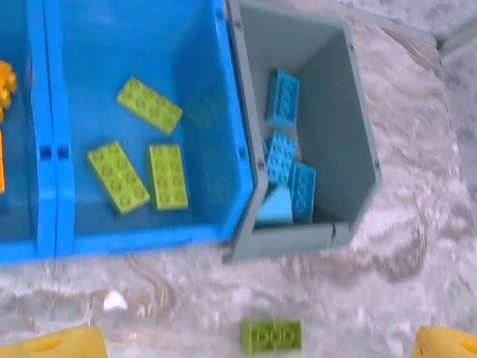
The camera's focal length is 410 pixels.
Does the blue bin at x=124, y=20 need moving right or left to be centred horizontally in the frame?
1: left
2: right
2: right
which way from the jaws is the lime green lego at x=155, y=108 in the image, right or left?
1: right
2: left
2: left
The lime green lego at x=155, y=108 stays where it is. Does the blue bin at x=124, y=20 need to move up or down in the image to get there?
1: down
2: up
1: down
